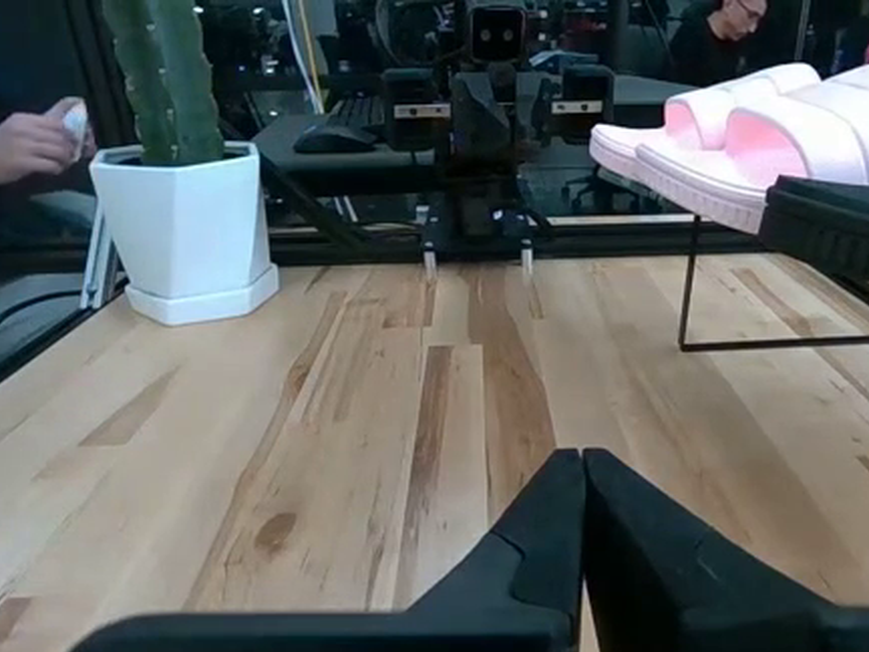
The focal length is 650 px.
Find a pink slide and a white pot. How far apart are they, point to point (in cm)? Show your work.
Pink slide: at (699, 109), depth ≈ 27.9 cm
White pot: at (184, 212), depth ≈ 53.2 cm
Gap in the image plane ≈ 35.6 cm
Depth gap = 53.2 − 27.9 = 25.3 cm
Distance = √(gap in the image plane² + depth gap²) = √(35.6² + 25.3²) = 43.7 cm
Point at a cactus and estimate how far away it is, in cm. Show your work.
Location: (180, 109)
Edges: (127, 88), (209, 68)
Apparent size = √((209 − 127)² + (88 − 68)²) = 84 px
True size ≈ 6.6 cm
Depth = focal length × true size / apparent size = 650 × 6.6 / 84 = 51.1 cm
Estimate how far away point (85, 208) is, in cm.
71.3
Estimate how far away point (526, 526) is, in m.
0.075
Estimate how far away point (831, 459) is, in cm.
39.1
